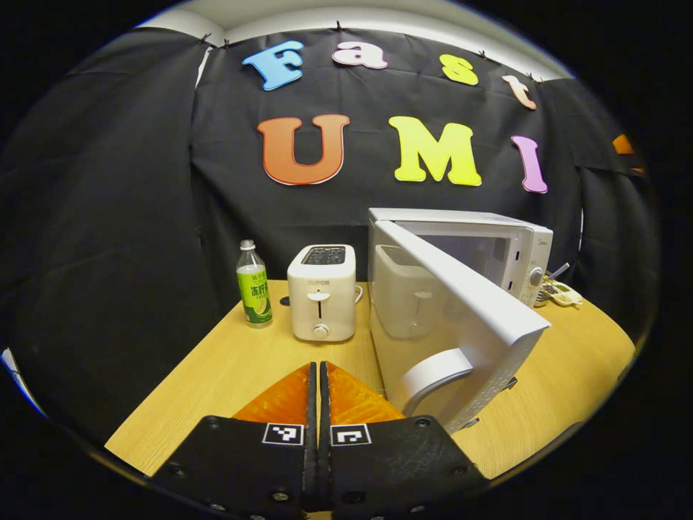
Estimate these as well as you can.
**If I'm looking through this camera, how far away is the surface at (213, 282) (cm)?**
71 centimeters

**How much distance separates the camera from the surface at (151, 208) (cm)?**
48 centimeters

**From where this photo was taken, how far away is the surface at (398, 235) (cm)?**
26 centimeters

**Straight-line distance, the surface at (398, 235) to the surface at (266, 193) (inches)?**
21 inches

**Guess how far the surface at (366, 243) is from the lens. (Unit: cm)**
73 centimeters

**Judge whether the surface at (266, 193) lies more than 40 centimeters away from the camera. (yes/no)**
yes

